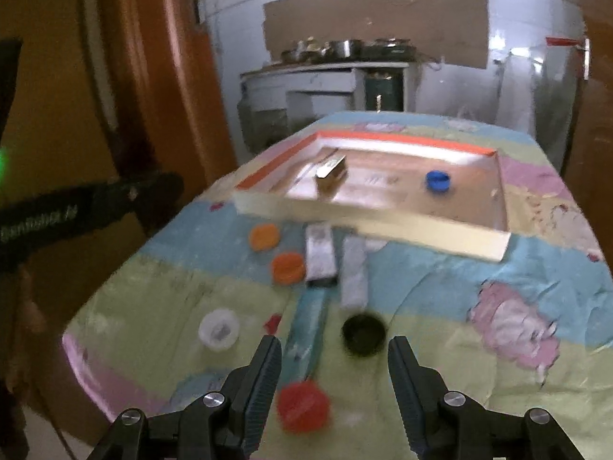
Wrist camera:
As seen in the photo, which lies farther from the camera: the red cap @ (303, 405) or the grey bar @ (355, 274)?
the grey bar
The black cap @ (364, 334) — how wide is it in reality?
1.2 inches
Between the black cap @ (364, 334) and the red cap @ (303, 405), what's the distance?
2.5 inches
